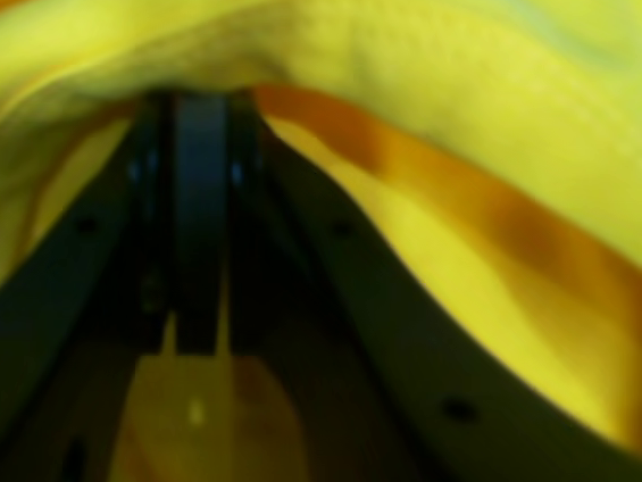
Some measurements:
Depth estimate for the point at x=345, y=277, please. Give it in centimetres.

Approximately 7.6 centimetres

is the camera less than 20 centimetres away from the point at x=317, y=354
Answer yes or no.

Yes

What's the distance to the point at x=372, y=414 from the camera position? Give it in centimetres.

Approximately 6.7 centimetres

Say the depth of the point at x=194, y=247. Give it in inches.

Approximately 3.6 inches

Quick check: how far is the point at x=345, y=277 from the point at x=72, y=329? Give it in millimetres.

Approximately 32 millimetres

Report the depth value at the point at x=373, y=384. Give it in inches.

Approximately 2.6 inches

